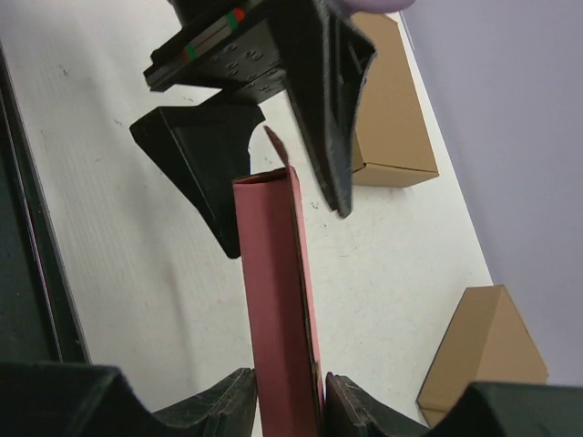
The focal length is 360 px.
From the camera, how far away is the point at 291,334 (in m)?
0.119

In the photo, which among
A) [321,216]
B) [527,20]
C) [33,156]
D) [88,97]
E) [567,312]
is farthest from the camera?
[567,312]

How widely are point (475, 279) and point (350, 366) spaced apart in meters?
0.388

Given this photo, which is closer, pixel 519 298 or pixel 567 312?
pixel 567 312

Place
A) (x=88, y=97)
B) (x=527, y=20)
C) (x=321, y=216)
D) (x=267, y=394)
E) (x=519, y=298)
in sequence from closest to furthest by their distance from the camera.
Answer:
1. (x=267, y=394)
2. (x=88, y=97)
3. (x=321, y=216)
4. (x=527, y=20)
5. (x=519, y=298)

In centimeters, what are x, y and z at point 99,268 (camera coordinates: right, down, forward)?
(-13.6, 3.6, 25.4)

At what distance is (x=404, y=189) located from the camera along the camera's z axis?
56.2 cm

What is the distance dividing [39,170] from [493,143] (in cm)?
74.6

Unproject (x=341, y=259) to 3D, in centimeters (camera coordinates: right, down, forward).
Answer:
(6.1, 5.1, 42.8)

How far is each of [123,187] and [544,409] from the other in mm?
289

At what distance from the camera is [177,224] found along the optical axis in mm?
299

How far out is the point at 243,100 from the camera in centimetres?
19.2

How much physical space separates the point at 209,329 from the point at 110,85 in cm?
21.4

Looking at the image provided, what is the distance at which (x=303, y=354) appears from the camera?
0.384ft

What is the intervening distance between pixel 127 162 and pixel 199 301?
127 millimetres

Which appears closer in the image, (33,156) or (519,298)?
(33,156)

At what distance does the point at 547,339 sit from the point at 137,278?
2.676 feet

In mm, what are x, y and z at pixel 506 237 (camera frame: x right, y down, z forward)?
(446, 41, 730)

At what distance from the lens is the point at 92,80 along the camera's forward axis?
27.6cm

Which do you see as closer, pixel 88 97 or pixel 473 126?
pixel 88 97

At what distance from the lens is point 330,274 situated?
0.411 m

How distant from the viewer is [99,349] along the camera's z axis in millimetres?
244

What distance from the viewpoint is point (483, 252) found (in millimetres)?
770
